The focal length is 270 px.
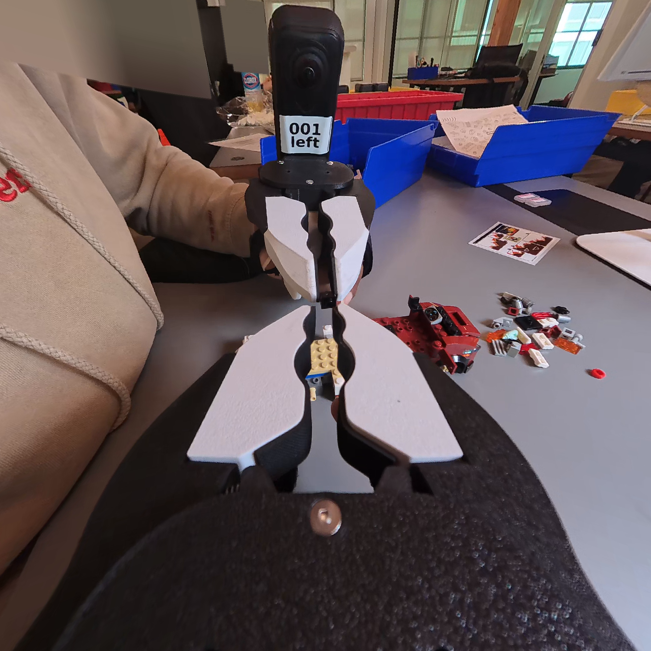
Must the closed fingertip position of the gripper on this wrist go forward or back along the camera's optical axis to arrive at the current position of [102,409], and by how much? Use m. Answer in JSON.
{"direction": "forward", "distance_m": 0.033}

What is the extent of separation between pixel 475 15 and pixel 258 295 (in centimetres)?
781.9

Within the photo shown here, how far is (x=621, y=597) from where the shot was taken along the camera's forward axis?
0.123m

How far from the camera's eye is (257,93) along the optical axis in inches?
49.41

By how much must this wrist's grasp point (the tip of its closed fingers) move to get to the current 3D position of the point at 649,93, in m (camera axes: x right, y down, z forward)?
(0.338, -0.233, 0.140)

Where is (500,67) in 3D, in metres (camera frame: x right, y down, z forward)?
(1.622, -2.380, 2.524)

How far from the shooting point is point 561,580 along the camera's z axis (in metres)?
0.045

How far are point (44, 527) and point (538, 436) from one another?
29.9 cm

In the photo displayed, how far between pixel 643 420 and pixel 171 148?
51.7 centimetres

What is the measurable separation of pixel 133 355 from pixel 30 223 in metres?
0.102

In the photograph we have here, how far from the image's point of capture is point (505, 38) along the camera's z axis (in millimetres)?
3150

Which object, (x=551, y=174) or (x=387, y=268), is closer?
(x=387, y=268)

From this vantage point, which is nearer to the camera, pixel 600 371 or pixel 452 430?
pixel 452 430

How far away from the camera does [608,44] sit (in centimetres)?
329.1

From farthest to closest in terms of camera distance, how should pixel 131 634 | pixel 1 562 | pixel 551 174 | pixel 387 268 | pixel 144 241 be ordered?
pixel 551 174
pixel 144 241
pixel 387 268
pixel 1 562
pixel 131 634

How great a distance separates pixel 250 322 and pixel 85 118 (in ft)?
0.787

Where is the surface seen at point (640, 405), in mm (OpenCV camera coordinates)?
(221, 56, 192)

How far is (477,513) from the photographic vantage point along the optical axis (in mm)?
53

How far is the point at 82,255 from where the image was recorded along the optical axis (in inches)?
7.35

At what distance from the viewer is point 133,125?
0.303m

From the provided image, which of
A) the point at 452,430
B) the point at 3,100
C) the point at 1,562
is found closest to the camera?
the point at 452,430

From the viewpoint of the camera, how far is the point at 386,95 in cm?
85.1

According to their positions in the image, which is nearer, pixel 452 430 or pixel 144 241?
pixel 452 430

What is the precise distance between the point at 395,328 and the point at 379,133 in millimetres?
574

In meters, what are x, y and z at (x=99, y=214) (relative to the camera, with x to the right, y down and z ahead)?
(-0.180, -0.088, 0.217)

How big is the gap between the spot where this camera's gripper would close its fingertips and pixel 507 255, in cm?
32.1

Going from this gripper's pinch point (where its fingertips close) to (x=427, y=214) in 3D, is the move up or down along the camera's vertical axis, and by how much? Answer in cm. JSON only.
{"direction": "up", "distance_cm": 17.7}
